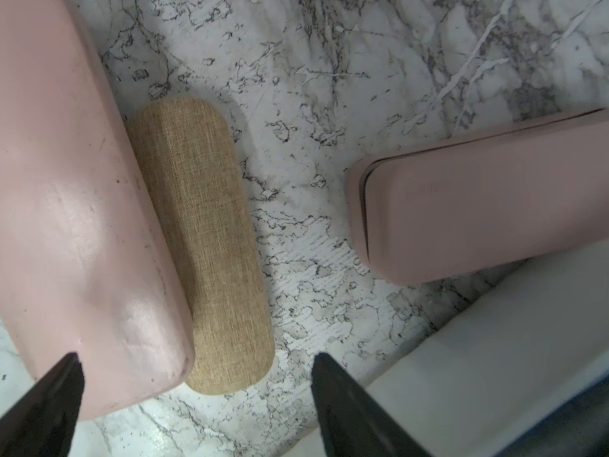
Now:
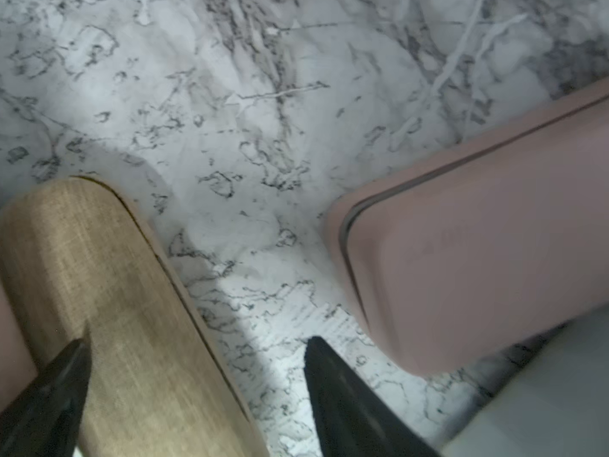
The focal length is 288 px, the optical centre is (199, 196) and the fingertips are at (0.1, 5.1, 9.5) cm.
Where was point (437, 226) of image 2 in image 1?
[431, 179]
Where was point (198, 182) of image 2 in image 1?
[266, 125]
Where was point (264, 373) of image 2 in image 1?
[282, 281]
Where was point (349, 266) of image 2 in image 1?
[363, 203]
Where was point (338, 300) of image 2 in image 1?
[345, 236]
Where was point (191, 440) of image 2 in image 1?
[241, 293]
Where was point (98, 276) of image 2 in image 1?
[214, 168]
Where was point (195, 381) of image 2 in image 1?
[253, 257]
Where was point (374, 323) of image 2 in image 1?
[374, 242]
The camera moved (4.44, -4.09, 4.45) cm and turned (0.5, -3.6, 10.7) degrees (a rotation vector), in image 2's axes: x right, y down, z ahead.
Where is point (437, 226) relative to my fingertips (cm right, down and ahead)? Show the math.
Same point in image 1: (431, 179)
Lens distortion: small
Corrected for the turn = (431, 179) rotated by (-0.5, 3.6, -10.7) degrees = (455, 134)
Disparity in y = 134 - 226 = -92 px
Pixels from centre = 134 - 196 = -62 px
Depth = (focal length × move down - pixels from centre × move ahead) / disparity = (288 × (-4.09) - (-62) × 4.45) / (-92) = (-1177.92 - (-275.9)) / (-92) = -902.02 / (-92) = 9.8 cm
Right of the camera = (x - centre x) × depth / focal length = (437 - 199) × 9.8 / 288 = 8.1 cm
Down from the camera = (y - centre y) × depth / focal length = (226 - 196) × 9.8 / 288 = 1.0 cm
Offset = (right, down, depth) - fingertips = (8.1, 1.0, 9.8) - (0.1, 5.1, 9.5) = (8.0, -4.1, 0.3) cm
Between the fingers? no
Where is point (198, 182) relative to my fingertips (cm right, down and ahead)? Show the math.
Same point in image 1: (266, 125)
Lens distortion: small
Corrected for the turn = (266, 125) rotated by (-0.5, 3.6, -10.7) degrees = (271, 114)
Disparity in x = 271 - 198 = 73 px
Pixels from centre = 271 - 199 = 72 px
Depth = (focal length × move right - pixels from centre × move ahead) / disparity = (288 × 4.44 - 72 × 4.45) / 73 = (1278.72 - 320.4) / 73 = 958.32 / 73 = 13.1 cm
Right of the camera = (x - centre x) × depth / focal length = (198 - 199) × 13.1 / 288 = 0.0 cm
Down from the camera = (y - centre y) × depth / focal length = (182 - 196) × 13.1 / 288 = -0.6 cm
Offset = (right, down, depth) - fingertips = (0.0, -0.6, 13.1) - (0.1, 5.1, 9.5) = (-0.1, -5.7, 3.6) cm
Between the fingers? no
